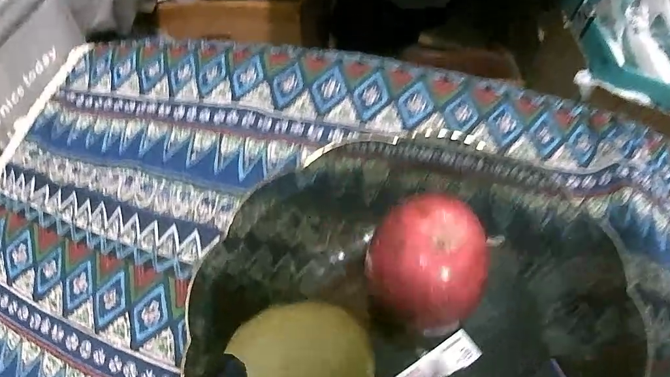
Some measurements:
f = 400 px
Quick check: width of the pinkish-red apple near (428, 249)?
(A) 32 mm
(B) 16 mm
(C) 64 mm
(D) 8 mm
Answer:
C
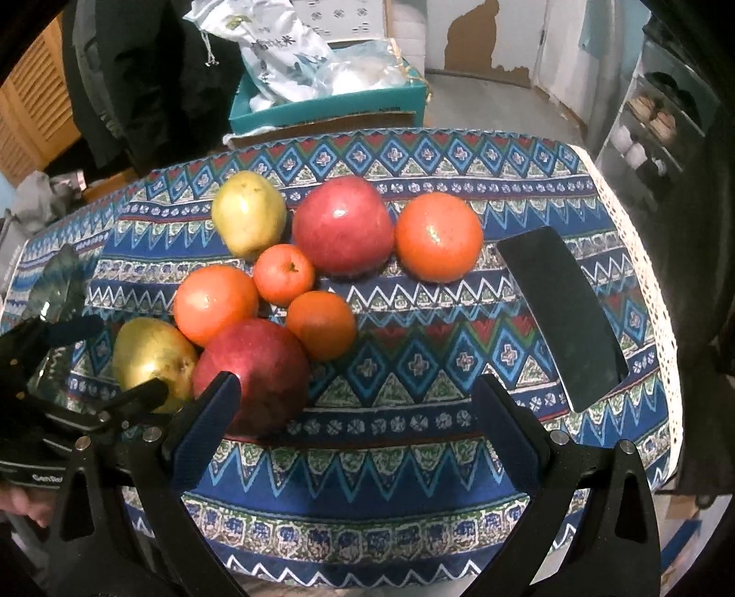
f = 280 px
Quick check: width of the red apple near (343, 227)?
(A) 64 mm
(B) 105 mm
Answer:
A
